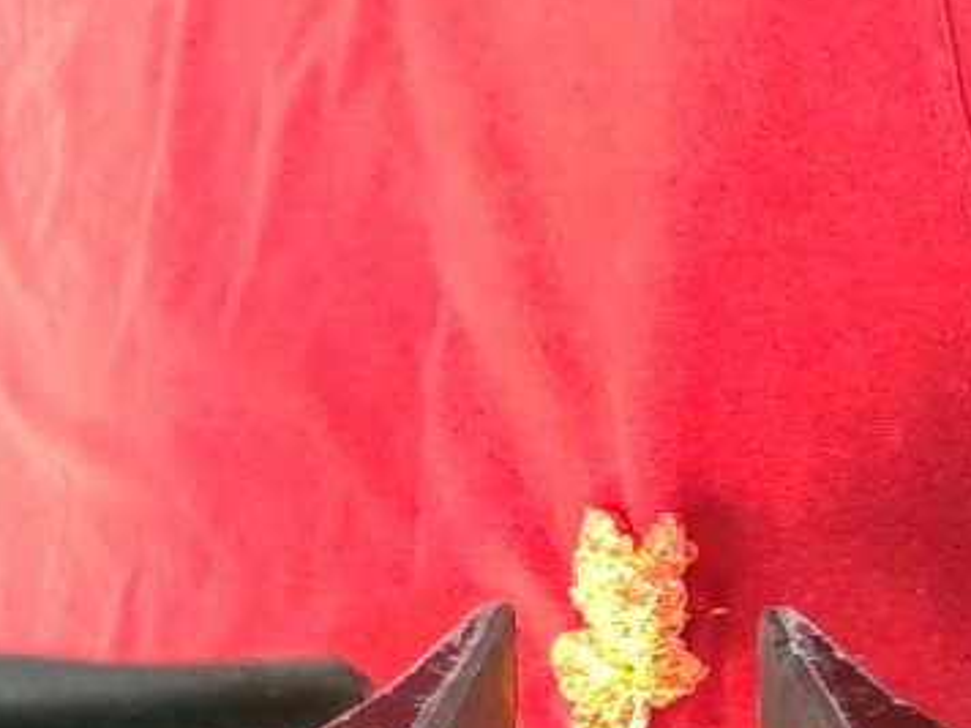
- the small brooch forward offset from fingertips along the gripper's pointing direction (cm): 1.2
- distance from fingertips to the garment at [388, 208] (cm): 13.2
